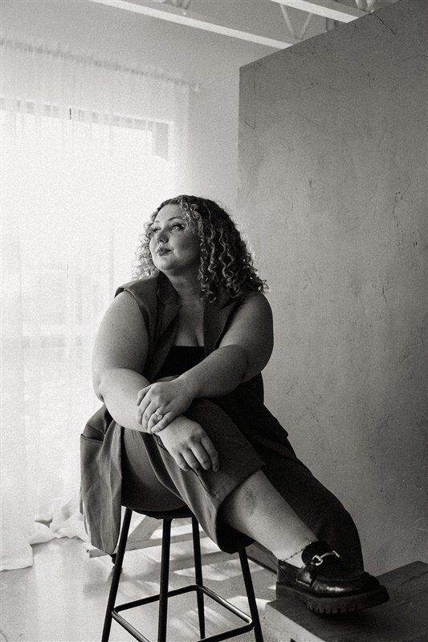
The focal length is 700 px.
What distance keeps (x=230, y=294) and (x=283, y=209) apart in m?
0.81

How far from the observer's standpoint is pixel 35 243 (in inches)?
136

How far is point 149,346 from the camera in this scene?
2.10 metres

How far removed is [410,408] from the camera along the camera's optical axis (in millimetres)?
2422

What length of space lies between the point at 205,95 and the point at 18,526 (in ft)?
8.26

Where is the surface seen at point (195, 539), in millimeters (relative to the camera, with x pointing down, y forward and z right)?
(688, 2217, -58)

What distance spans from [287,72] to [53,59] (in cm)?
125

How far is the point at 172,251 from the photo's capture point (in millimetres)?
2215

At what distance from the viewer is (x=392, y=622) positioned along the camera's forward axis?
4.63 feet

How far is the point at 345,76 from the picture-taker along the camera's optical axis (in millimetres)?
2602

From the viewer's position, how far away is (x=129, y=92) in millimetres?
3662

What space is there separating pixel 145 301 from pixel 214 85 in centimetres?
234

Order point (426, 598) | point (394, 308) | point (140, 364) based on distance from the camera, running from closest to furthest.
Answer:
point (426, 598) → point (140, 364) → point (394, 308)

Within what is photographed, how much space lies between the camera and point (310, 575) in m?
1.49

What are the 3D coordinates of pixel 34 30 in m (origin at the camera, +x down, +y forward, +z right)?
(-1.41, 3.43, -0.88)

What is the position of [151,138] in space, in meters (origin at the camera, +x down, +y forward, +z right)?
(-0.97, 3.74, -0.33)

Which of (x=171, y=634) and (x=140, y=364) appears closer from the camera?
(x=140, y=364)

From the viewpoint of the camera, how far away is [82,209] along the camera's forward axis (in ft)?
11.6

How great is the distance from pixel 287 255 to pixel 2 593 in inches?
69.5

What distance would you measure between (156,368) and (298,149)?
1213 millimetres

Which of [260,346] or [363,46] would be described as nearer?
[260,346]

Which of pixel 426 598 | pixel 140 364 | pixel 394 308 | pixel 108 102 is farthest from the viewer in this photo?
pixel 108 102

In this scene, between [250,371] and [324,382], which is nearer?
[250,371]
